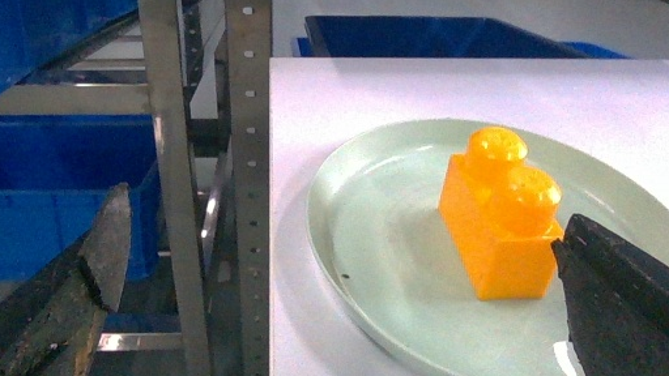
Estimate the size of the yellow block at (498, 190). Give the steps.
Physical span: about 7.8 cm
Opposite edges: (497, 126), (502, 299)
Span in pixels = sqrt((502 - 497)^2 + (299 - 126)^2) = 173 px
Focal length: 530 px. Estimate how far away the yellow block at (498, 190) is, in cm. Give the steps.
Distance = focal length * physical span / span in pixels = 530 * 7.8 / 173 = 23.9 cm
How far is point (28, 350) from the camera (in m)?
0.067
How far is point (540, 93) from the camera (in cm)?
42.9
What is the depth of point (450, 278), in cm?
24.5
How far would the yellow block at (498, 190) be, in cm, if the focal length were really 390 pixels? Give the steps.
Distance = focal length * physical span / span in pixels = 390 * 7.8 / 173 = 17.6 cm
